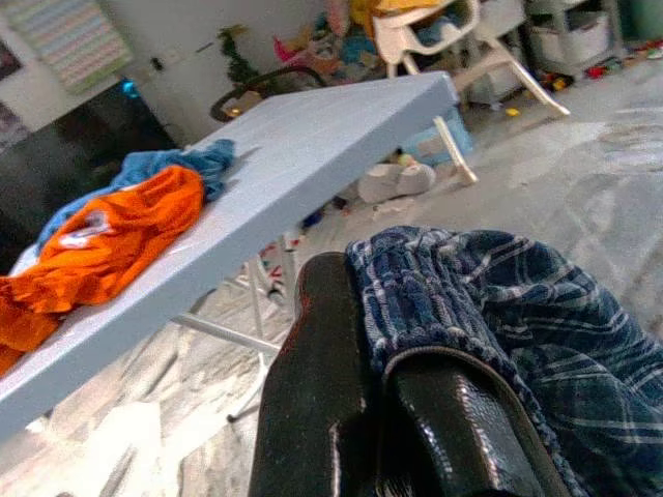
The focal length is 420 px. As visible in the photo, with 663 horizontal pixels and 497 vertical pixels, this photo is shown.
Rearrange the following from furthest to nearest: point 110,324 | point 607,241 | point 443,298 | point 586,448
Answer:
point 607,241 → point 110,324 → point 586,448 → point 443,298

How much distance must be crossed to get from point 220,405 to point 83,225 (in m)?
1.005

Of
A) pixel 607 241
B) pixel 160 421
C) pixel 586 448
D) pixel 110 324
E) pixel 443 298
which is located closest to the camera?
pixel 443 298

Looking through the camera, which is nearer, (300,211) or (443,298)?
(443,298)

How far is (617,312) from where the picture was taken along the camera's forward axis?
106 millimetres

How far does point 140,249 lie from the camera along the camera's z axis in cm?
53.6

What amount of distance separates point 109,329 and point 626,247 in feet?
3.986

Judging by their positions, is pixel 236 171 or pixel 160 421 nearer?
pixel 236 171

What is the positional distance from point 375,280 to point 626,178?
154.2 cm

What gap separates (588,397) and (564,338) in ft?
0.047

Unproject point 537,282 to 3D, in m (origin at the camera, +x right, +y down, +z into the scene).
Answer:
(0.050, 0.009, 0.102)

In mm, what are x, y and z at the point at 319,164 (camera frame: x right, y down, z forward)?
(-19, -103, 515)

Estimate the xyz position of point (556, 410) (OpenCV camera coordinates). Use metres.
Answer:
(0.052, 0.038, 0.097)

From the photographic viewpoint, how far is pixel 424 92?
55.2 cm

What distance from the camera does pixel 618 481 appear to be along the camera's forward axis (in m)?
0.087

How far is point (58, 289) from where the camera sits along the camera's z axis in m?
0.484

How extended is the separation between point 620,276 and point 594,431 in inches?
45.64

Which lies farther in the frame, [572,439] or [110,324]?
[110,324]

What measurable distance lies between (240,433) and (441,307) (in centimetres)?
134.7

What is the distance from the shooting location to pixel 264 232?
1.636 feet

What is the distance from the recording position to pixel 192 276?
476 mm

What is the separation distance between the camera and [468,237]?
0.102 meters

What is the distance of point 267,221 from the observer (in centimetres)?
49.8
